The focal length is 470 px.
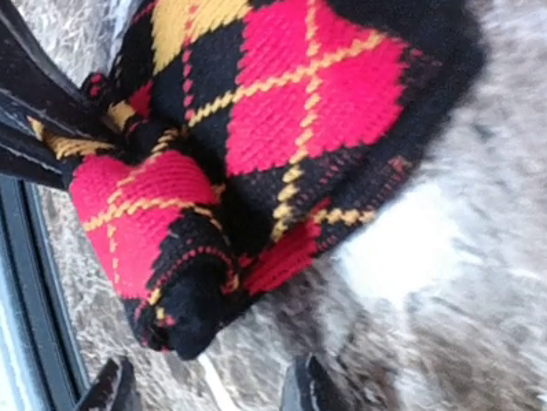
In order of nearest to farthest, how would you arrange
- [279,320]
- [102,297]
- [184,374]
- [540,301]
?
1. [540,301]
2. [279,320]
3. [184,374]
4. [102,297]

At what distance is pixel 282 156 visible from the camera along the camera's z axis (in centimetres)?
8.9

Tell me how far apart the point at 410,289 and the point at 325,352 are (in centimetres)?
2.5

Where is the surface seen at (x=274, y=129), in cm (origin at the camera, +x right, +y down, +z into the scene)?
(0.0, -1.4, 9.0)

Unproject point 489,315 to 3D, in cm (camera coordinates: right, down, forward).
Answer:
(3.9, 1.9, 7.8)

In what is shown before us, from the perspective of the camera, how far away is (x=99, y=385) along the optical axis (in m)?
0.063

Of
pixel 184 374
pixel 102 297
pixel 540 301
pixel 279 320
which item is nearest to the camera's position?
pixel 540 301

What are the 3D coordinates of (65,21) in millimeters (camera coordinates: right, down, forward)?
(-78, -72, 160)

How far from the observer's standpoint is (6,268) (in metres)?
0.204

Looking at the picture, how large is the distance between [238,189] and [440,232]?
0.041 metres

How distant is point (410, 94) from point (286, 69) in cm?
2.4

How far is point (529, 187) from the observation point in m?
0.073

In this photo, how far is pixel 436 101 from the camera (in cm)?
8.0

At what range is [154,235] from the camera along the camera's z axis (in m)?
0.085

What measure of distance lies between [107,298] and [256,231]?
79 mm

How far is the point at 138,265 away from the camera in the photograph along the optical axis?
0.280 feet

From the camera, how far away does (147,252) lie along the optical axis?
8.5 centimetres

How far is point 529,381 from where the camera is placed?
2.86 inches

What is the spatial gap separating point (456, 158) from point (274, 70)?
3.8 centimetres

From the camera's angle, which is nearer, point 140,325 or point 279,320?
point 140,325

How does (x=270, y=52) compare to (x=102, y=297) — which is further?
(x=102, y=297)

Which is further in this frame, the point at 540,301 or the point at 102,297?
the point at 102,297

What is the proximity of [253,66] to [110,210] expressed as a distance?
0.041 m
